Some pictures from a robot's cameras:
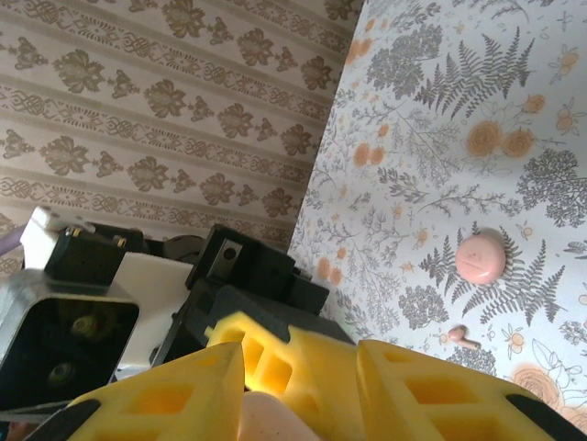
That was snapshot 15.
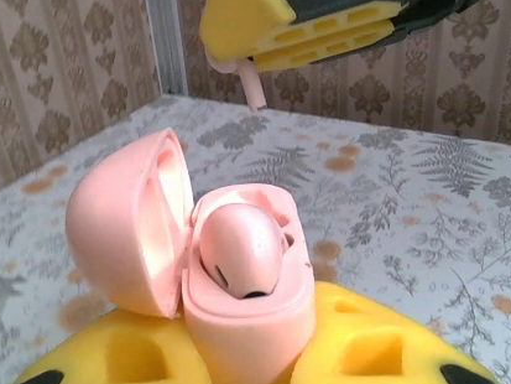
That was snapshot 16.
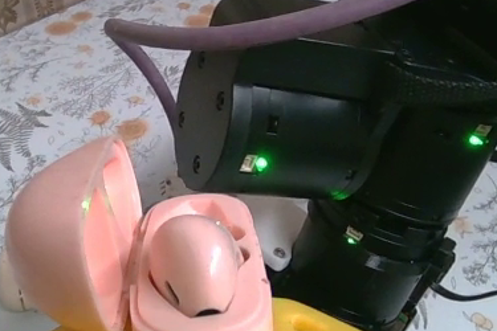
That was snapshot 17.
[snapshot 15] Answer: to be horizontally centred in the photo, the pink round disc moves left.
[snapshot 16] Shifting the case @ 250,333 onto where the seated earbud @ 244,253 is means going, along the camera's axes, 0 centimeters to the left, 1 centimeter up and 0 centimeters forward.
